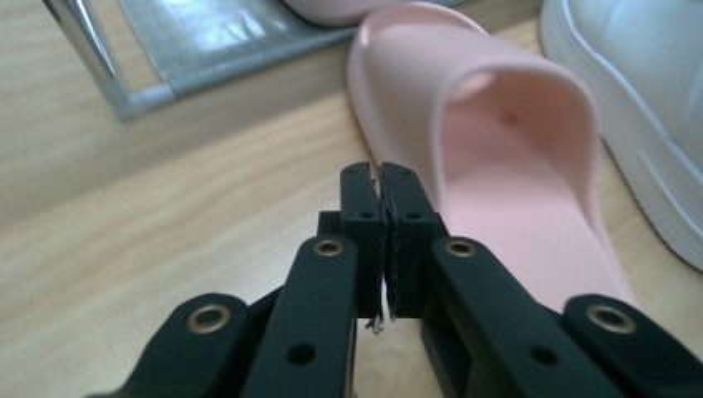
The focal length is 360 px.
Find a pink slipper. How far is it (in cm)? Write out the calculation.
Position in the image: (475, 113)
Endpoints: (358, 34), (603, 224)
Apparent span = sqrt((603 - 358)^2 + (224 - 34)^2) = 310 px
Real span: about 18.9 cm
Distance = focal length * real span / apparent span = 360 * 18.9 / 310 = 21.9 cm
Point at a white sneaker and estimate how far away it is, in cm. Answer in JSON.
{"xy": [625, 42], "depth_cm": 22.1}
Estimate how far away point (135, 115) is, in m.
0.22
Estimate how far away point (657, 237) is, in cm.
20.3
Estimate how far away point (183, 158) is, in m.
0.21
